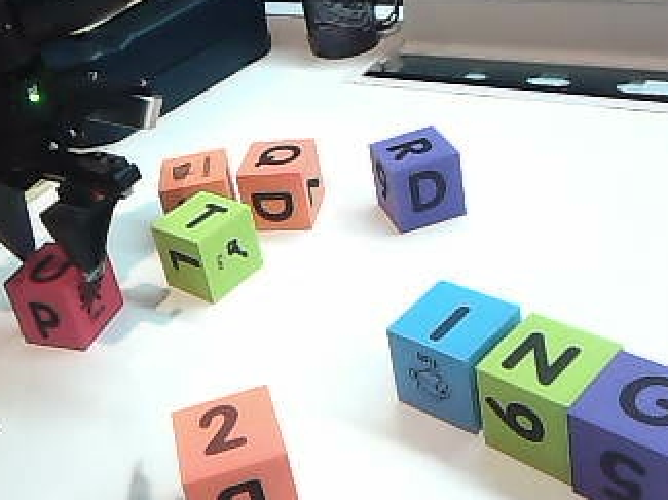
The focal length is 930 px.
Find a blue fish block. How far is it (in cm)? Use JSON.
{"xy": [449, 348], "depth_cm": 46.6}
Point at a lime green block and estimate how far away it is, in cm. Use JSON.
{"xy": [547, 389], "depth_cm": 42.9}
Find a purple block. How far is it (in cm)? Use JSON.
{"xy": [648, 441], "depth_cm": 39.3}
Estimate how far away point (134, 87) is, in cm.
62.0
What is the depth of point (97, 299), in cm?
62.2
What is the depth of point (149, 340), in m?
0.609
